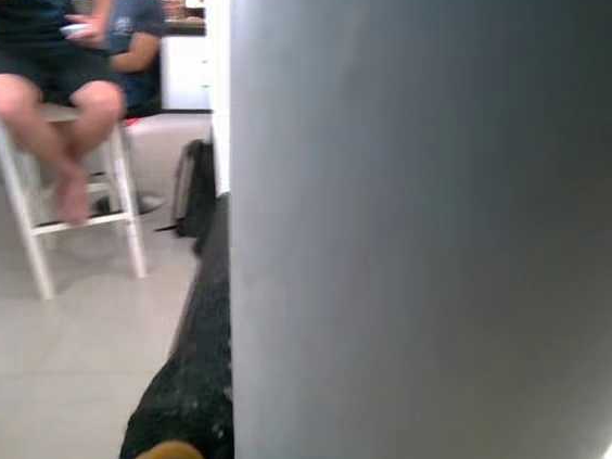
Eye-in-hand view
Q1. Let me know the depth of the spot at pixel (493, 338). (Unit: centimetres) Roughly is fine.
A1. 4cm.

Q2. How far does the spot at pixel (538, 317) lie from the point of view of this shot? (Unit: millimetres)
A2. 38mm.

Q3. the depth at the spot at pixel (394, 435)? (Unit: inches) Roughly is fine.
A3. 3in.

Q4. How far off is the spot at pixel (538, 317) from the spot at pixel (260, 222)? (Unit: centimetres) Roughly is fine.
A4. 3cm.

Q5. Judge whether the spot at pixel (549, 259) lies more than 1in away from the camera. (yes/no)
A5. Yes.

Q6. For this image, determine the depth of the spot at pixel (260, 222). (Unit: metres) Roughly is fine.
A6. 0.05m.

